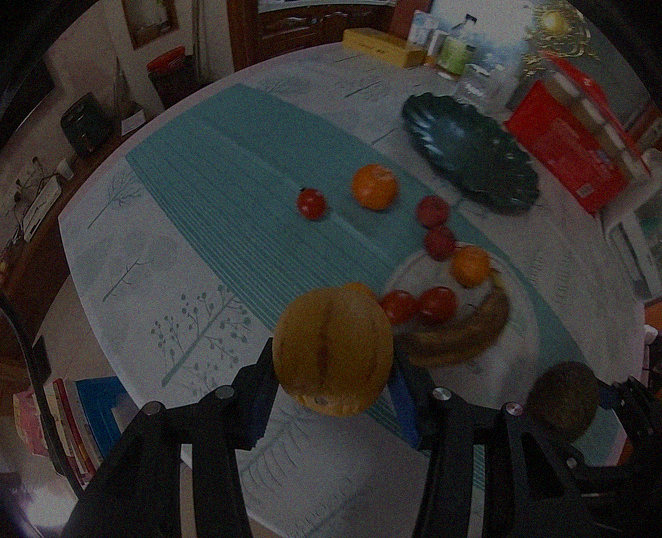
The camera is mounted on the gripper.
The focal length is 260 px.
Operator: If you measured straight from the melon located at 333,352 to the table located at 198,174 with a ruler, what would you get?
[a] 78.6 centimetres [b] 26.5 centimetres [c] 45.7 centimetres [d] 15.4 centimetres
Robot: [b] 26.5 centimetres
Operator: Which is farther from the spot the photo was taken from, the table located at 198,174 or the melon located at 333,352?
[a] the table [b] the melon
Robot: [a] the table
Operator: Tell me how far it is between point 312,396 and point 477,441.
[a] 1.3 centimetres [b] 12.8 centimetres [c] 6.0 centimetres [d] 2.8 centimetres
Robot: [c] 6.0 centimetres
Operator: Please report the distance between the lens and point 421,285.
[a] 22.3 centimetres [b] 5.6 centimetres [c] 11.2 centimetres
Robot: [a] 22.3 centimetres
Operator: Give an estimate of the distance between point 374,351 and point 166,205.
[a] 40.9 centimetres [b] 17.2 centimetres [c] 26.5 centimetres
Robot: [c] 26.5 centimetres
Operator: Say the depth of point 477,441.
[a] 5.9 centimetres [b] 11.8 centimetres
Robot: [a] 5.9 centimetres
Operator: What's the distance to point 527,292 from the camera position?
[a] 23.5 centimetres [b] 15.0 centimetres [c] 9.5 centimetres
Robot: [a] 23.5 centimetres
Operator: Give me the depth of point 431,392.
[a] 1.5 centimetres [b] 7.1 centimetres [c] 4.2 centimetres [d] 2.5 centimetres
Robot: [b] 7.1 centimetres
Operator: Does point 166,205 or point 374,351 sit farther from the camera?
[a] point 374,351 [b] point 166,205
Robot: [b] point 166,205
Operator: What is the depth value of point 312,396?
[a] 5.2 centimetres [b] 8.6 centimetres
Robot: [b] 8.6 centimetres
